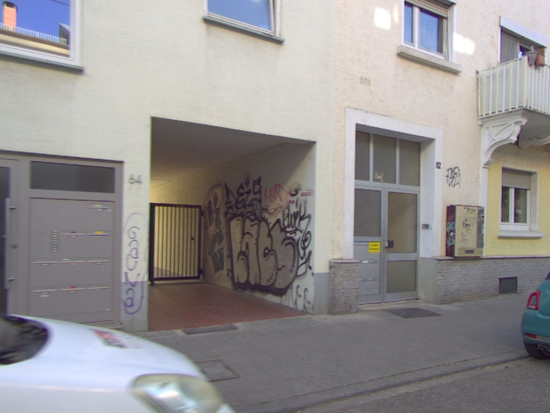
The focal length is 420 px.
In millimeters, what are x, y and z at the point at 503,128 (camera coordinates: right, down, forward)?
(4920, -1599, 9138)

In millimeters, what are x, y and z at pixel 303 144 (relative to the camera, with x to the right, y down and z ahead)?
(504, -1046, 7387)

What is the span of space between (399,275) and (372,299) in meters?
1.33

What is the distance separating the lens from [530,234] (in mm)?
10669

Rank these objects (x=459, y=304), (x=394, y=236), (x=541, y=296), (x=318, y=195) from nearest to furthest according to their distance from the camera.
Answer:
(x=541, y=296) < (x=318, y=195) < (x=459, y=304) < (x=394, y=236)

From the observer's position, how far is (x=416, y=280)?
8800 millimetres

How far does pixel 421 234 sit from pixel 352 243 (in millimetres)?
1843

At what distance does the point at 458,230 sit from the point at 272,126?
4647 millimetres

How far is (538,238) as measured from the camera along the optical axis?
10.9 m

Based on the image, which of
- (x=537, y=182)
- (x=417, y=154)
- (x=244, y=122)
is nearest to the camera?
(x=244, y=122)

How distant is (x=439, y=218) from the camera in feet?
28.9

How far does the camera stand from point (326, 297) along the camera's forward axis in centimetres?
717

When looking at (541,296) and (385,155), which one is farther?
(385,155)

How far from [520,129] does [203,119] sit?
8.15 meters

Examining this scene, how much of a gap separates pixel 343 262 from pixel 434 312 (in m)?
1.93

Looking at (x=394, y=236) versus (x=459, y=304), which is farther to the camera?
(x=394, y=236)

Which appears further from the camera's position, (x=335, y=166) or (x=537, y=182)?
(x=537, y=182)

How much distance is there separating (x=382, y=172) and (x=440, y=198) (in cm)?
161

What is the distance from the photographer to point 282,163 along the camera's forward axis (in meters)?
7.92

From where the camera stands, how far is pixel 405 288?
8679 mm

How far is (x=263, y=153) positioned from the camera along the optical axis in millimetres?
8524

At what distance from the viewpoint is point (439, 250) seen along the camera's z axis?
8.78 meters

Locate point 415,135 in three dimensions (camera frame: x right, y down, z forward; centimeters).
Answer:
(288, -139, 868)
